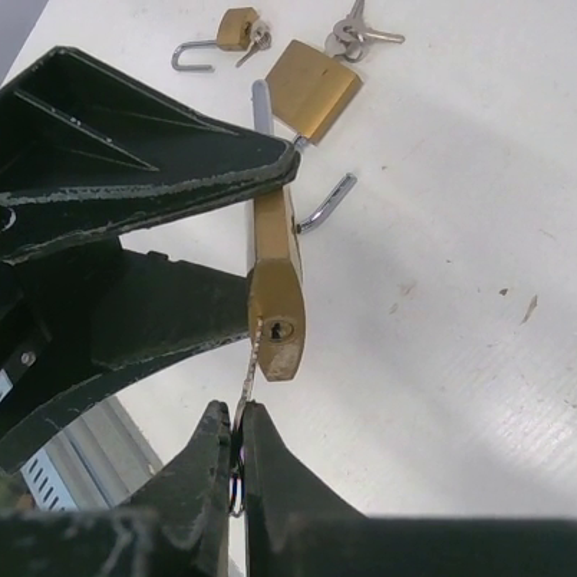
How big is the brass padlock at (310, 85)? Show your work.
True size ≈ 5.1 cm
Edge pixels: (284, 122), (331, 57)
Size in the image = sqrt((331 - 284)^2 + (122 - 57)^2) = 80 px
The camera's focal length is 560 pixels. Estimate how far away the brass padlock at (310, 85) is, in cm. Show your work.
Depth = focal length * true size / size in the image = 560 * 5.1 / 80 = 35.7 cm
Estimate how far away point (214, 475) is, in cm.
9.4
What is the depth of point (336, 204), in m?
0.363
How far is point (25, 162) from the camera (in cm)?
16.2
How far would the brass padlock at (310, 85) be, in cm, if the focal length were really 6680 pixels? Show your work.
Depth = focal length * true size / size in the image = 6680 * 5.1 / 80 = 425.9 cm
